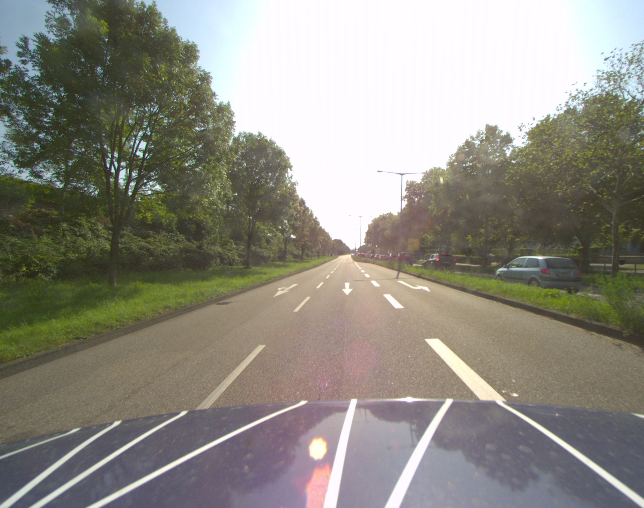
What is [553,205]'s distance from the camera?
79.5ft

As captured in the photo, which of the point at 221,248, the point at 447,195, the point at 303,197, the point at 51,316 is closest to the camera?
the point at 51,316

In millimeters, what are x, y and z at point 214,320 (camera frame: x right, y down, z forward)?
(-2843, 1807, 8030)

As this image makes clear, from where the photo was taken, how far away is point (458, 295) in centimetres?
1021

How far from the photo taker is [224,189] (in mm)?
12562

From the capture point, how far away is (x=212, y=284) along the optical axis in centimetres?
1459

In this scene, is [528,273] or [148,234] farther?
[148,234]

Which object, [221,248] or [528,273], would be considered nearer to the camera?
[528,273]

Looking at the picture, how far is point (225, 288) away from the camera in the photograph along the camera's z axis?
1282cm

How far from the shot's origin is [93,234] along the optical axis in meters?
18.6

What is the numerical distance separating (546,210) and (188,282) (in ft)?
92.5

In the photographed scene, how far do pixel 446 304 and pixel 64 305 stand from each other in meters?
11.1

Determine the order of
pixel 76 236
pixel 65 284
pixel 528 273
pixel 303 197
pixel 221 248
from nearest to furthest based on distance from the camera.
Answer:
pixel 528 273 < pixel 65 284 < pixel 76 236 < pixel 221 248 < pixel 303 197

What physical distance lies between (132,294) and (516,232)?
1662 inches

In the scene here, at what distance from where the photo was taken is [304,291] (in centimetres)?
1346

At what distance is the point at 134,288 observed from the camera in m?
12.6

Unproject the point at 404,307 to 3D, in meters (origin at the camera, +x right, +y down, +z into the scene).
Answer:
(2.65, 1.68, 8.61)

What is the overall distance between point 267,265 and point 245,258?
7.98 ft

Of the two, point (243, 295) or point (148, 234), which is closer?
point (243, 295)

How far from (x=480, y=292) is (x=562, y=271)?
2.83 m

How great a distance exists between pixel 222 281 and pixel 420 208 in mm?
32861

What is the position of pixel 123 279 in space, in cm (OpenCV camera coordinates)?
(-953, 125, 1509)

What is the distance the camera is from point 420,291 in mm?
11688
